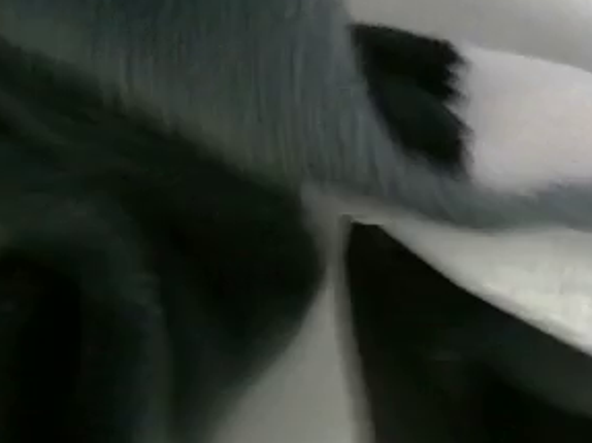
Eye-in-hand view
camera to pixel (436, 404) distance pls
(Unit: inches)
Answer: That's 3.7 inches.
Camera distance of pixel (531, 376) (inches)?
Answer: 3.2 inches, roughly.
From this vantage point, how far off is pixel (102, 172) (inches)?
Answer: Maybe 5.3 inches.
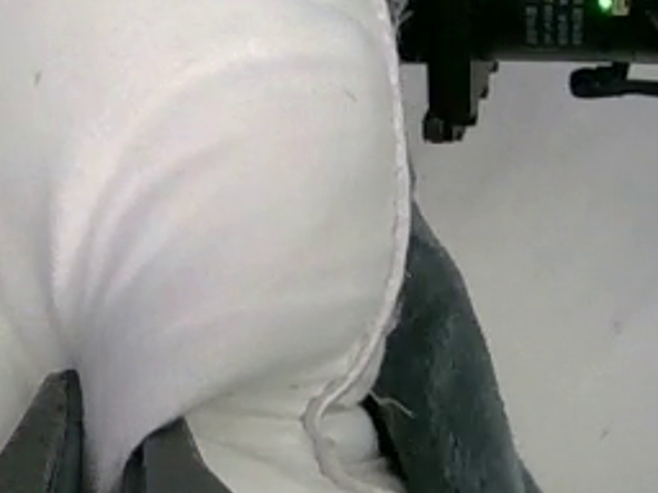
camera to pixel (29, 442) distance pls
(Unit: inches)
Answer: That's 4.3 inches.
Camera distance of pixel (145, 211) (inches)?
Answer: 5.6 inches, roughly.
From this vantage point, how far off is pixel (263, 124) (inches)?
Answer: Maybe 5.8 inches.
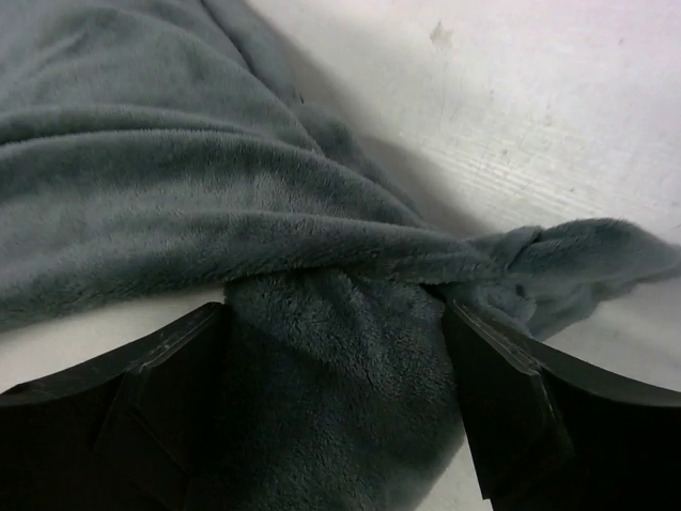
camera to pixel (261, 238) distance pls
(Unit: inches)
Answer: That's 5.1 inches.
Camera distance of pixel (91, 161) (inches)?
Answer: 5.9 inches, roughly.
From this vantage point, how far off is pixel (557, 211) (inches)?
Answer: Maybe 9.6 inches.
